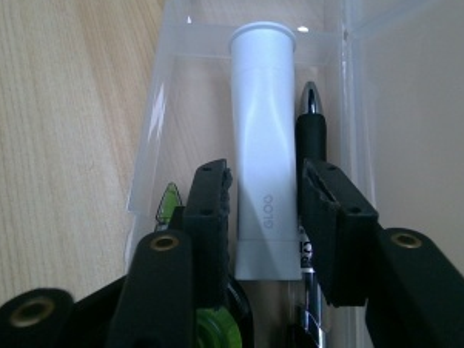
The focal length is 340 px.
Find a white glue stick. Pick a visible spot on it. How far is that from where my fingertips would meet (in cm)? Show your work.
Where the fingertips would meet: at (264, 182), depth: about 11.2 cm
White glue stick: at (264, 133), depth: about 8.9 cm
Ahead = object depth - fingertip depth = 8.9 - 11.2 = -2.3 cm
Right of the fingertips: about -0.2 cm
Down from the fingertips: about -1.4 cm
Straight-line distance = sqrt(ahead^2 + right^2 + down^2) = sqrt((-2.3)^2 + (-0.2)^2 + (-1.4)^2) = 2.7 cm
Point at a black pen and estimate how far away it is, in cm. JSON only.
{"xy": [312, 128], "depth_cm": 10.4}
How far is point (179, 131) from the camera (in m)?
0.136
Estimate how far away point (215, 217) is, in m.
0.072
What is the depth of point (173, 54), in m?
0.147
